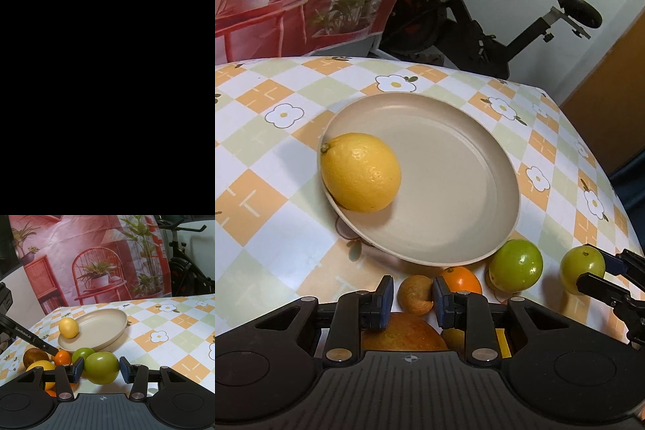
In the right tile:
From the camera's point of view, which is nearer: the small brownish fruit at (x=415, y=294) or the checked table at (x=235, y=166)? The small brownish fruit is the nearer one.
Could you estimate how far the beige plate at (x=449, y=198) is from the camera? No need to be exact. I'd say 23 centimetres.
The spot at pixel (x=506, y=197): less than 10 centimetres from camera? no
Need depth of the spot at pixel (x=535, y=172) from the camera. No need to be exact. It's roughly 32 centimetres from the lens.
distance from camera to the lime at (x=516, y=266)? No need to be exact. Maybe 18 centimetres.
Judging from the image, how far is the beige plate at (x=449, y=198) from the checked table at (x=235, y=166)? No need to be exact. It's about 21 centimetres.
